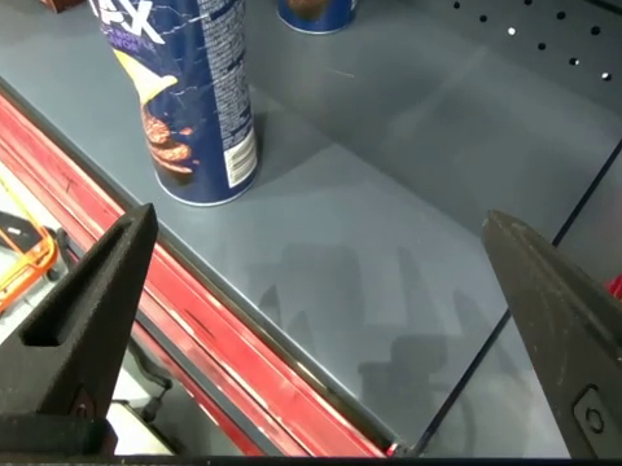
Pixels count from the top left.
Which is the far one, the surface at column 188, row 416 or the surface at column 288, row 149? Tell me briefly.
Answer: Probably the surface at column 188, row 416.
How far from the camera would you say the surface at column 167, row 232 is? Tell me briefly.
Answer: The depth is 24.9 centimetres.
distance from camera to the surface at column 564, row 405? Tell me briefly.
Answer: Somewhere near 8.7 centimetres.
